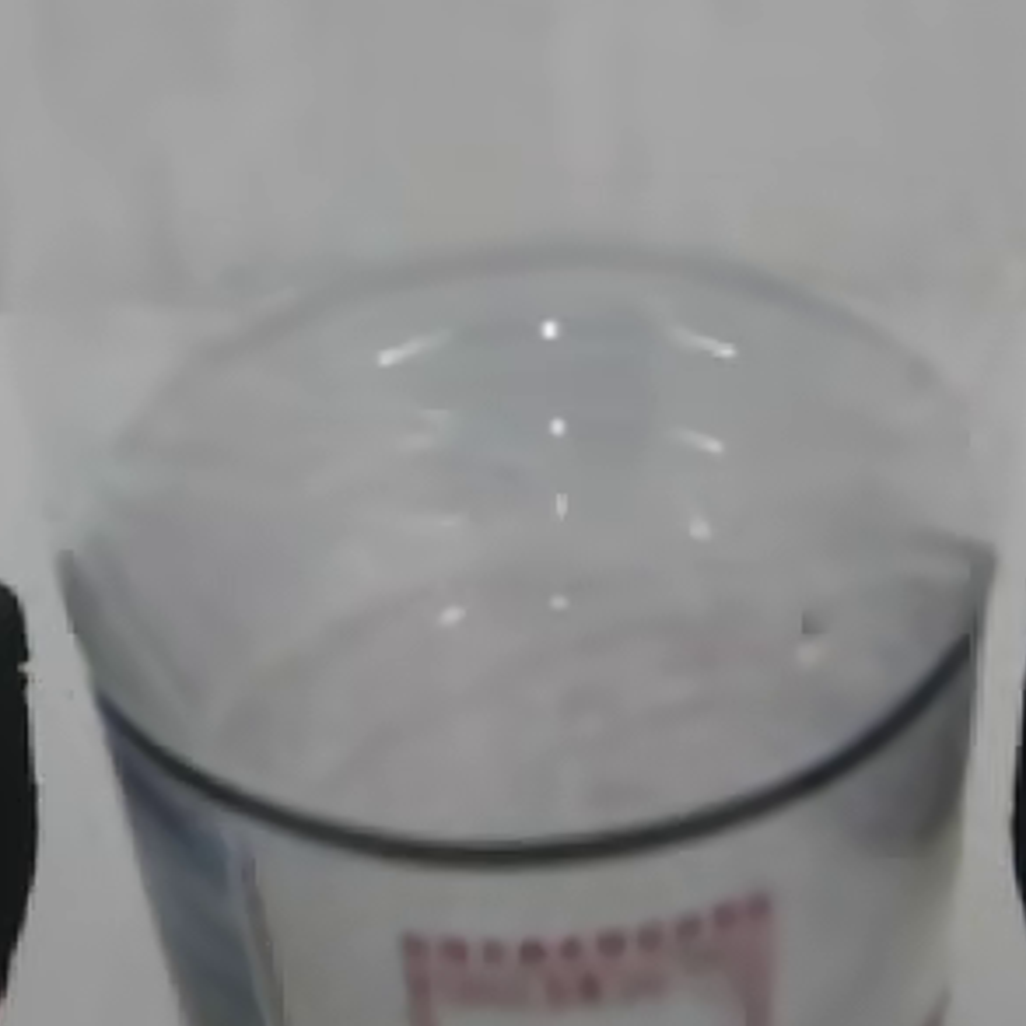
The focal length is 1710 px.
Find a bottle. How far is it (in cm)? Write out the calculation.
Position in the image: (516, 92)
Edges: (19, 353), (1013, 353)
Size in the image = 1013 - 19 = 994 px
Physical size ≈ 19.4 cm
Depth = focal length * physical size / size in the image = 1710 * 19.4 / 994 = 33.4 cm
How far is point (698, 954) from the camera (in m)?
0.091
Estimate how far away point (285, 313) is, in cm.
35.0
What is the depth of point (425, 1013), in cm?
9.3
